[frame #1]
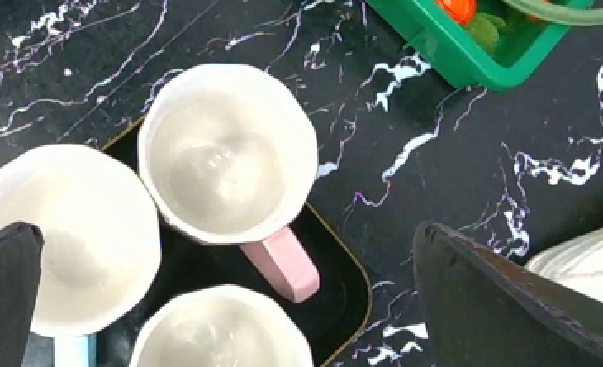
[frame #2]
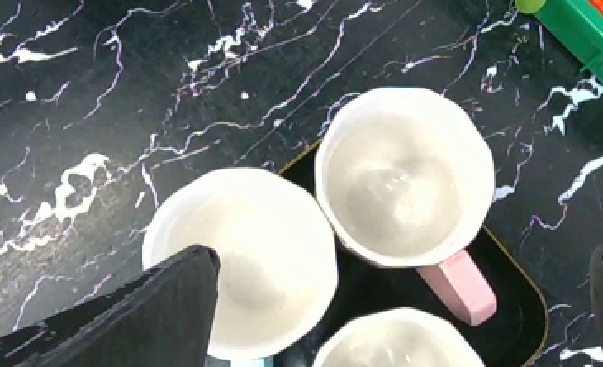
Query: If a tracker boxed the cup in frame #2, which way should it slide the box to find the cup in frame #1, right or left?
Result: left
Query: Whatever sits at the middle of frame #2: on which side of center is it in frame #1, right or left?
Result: left
